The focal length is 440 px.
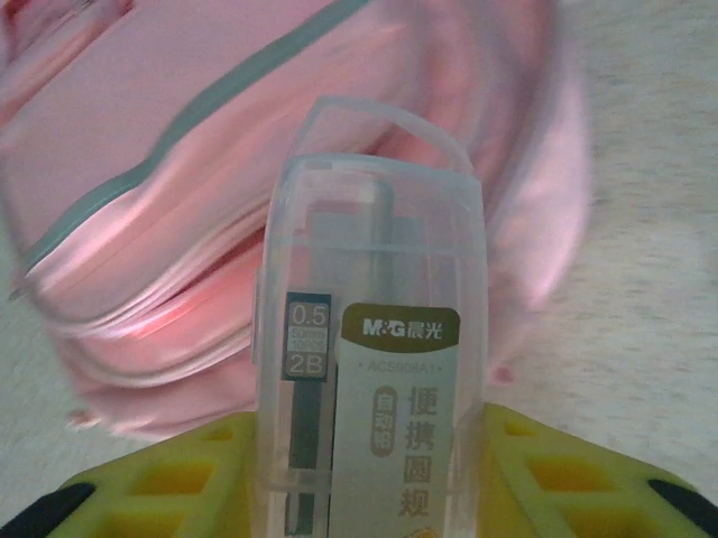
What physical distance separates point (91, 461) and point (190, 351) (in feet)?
0.663

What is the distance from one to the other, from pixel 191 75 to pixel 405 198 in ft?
0.556

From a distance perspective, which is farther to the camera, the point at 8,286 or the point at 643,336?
the point at 8,286

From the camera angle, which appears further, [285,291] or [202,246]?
[202,246]

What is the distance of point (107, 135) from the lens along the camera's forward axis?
215 millimetres

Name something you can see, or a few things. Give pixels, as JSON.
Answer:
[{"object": "clear plastic compass case", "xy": [376, 258]}]

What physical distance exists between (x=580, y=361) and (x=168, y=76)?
249mm

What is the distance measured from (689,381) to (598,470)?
7.31 inches

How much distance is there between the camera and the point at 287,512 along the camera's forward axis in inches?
2.94

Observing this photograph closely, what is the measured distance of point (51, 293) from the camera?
20.4 centimetres

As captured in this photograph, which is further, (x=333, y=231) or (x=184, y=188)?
(x=184, y=188)

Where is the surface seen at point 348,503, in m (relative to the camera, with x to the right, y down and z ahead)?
(-0.002, 0.039, 0.073)

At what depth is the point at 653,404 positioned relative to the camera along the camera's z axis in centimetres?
20.9

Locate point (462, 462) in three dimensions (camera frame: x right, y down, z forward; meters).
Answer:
(0.018, 0.034, 0.079)

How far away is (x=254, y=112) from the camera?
0.175 metres

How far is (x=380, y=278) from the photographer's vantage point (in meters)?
0.079

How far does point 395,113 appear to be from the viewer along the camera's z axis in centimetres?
17.4

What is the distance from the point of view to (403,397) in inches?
2.96
